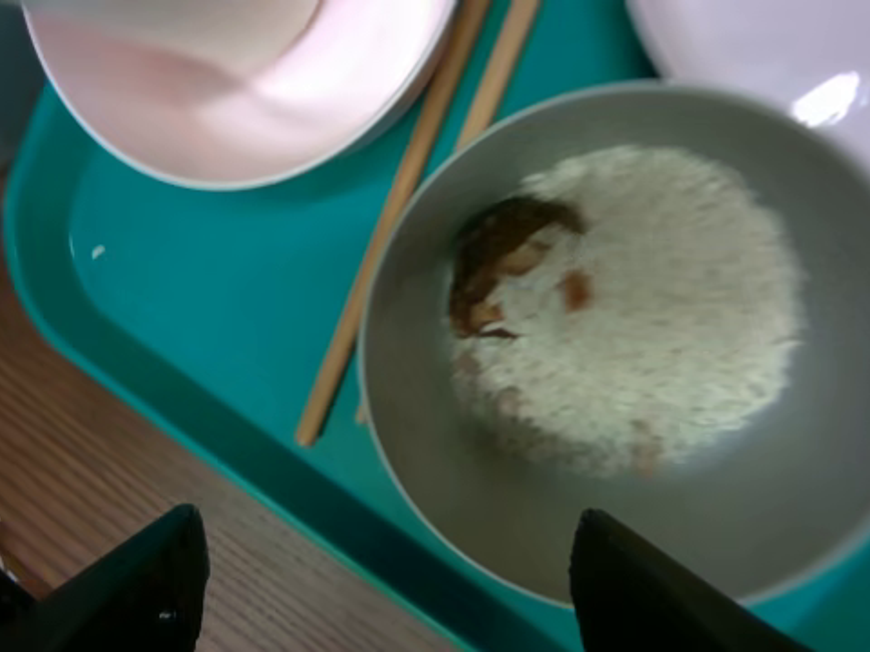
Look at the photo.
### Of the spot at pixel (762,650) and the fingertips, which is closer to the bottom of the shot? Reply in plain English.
The spot at pixel (762,650) is nearer the bottom of the shot than the fingertips.

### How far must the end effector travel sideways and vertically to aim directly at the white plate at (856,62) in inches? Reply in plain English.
Relative to where the gripper currently aims, the white plate at (856,62) lies 4.6 inches to the right and 2.8 inches up.

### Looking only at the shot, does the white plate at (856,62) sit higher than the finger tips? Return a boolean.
True.

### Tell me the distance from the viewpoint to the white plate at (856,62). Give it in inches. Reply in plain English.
The range from the camera to the white plate at (856,62) is 5.8 inches.

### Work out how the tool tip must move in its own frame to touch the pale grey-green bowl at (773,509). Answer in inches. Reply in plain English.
Using the gripper's own axes, the move from the fingertips to the pale grey-green bowl at (773,509) is 3.6 inches to the right, 1.0 inches down and 1.4 inches forward.

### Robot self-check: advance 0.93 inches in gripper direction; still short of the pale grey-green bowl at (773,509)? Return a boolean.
True

